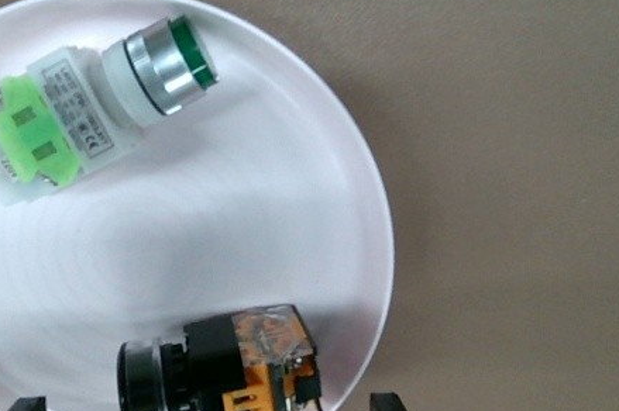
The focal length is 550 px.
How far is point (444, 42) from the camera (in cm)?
18.4
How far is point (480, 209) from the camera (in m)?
0.198
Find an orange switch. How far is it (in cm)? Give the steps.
Pixel: (220, 376)
Edges: (118, 385), (317, 363)
Span in pixels = sqrt((317 - 118)^2 + (385 - 363)^2) = 200 px
Real span ≈ 6.7 cm
Distance from the camera = focal length * real span / span in pixels = 550 * 6.7 / 200 = 18.4 cm
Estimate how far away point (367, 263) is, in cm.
19.6
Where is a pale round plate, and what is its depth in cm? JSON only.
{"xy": [213, 248], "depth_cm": 20.5}
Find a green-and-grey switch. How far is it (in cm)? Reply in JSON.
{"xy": [95, 106], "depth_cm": 16.3}
